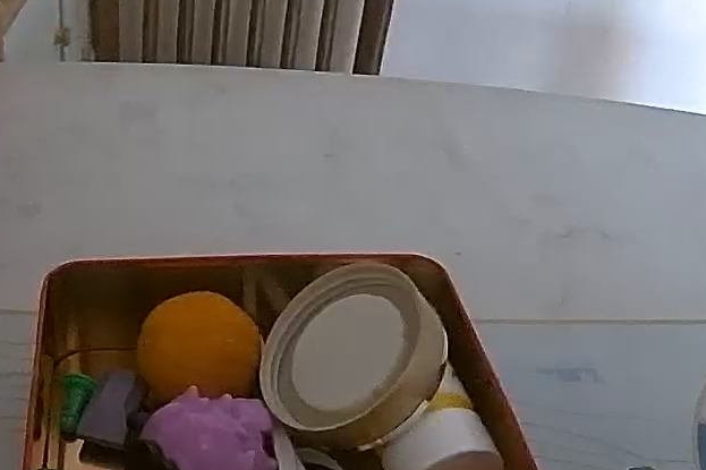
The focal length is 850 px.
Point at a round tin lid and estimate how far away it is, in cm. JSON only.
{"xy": [356, 353], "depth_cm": 33.3}
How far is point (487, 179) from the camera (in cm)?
58.7
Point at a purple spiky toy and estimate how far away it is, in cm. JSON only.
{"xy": [209, 444], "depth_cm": 30.2}
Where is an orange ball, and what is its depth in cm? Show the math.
Location: (197, 348)
Edges: (136, 351), (262, 340)
Span in the image = sqrt((262 - 136)^2 + (351 - 340)^2) = 126 px
True span: about 5.3 cm
Distance from the camera = focal length * true span / span in the image = 850 * 5.3 / 126 = 35.8 cm
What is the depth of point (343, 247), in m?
0.502
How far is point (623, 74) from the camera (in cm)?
143.0
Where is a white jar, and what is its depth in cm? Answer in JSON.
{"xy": [441, 461], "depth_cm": 31.4}
